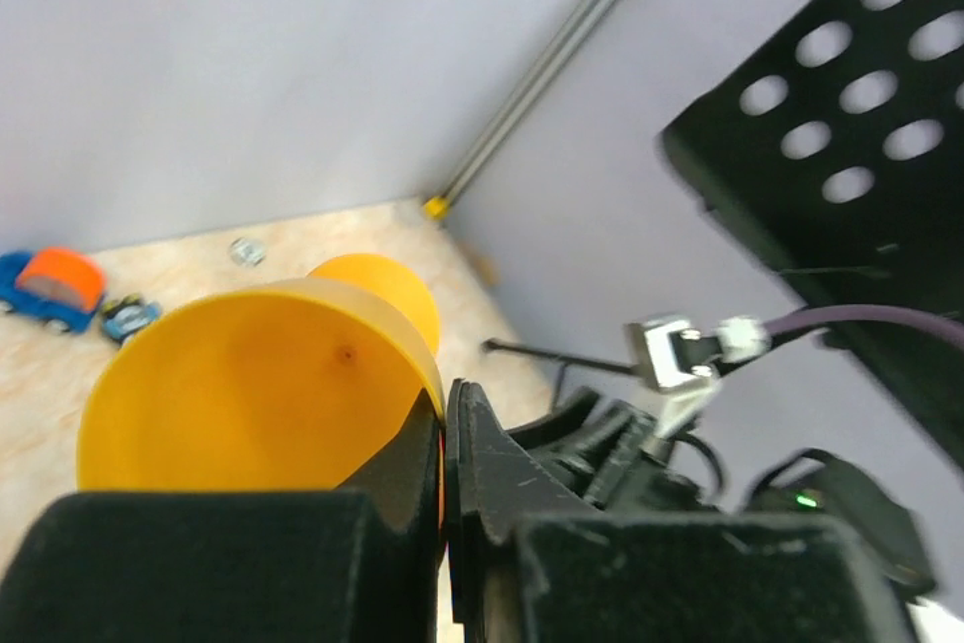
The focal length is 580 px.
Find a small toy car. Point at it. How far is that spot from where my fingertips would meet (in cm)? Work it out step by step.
Where the fingertips would meet: at (453, 397), depth ≈ 14.9 cm
Small toy car: at (130, 314), depth ≈ 58.5 cm
Forward = object depth - fingertip depth = 58.5 - 14.9 = 43.6 cm
Right of the fingertips ≈ -32.9 cm
Down from the fingertips ≈ -2.7 cm
Straight-line distance = √(forward² + right² + down²) = √(43.6² + (-32.9)² + (-2.7)²) = 54.7 cm
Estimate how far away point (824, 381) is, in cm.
69.8
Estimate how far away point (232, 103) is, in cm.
56.2
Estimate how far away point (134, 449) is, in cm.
14.2
